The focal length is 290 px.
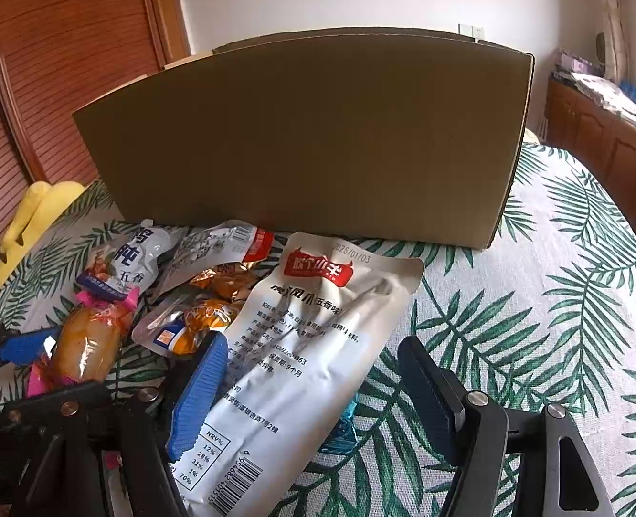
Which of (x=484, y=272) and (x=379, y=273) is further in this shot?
(x=484, y=272)

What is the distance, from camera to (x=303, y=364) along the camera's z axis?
0.10 meters

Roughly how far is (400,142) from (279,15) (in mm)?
1976

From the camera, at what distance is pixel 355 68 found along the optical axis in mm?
108

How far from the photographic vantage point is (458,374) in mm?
116

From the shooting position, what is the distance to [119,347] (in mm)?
141

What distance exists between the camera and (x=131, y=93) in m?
0.13

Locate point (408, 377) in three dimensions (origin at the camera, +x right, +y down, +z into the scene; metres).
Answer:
(0.033, 0.044, 0.099)

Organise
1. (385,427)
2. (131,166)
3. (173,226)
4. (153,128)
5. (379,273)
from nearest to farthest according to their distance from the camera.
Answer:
1. (385,427)
2. (379,273)
3. (153,128)
4. (131,166)
5. (173,226)

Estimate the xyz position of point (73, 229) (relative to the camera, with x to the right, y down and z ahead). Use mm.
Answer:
(-283, -34, 252)

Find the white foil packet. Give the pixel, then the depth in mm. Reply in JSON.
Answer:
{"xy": [301, 353], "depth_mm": 102}

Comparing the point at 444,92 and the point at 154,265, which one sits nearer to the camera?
the point at 444,92

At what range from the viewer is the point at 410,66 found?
3.97 inches

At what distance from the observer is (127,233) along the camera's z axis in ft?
0.74

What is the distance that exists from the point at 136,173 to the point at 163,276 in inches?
3.42

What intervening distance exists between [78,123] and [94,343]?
0.17 meters

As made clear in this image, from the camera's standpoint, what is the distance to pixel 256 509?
71 millimetres

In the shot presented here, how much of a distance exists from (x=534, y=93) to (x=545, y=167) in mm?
1906
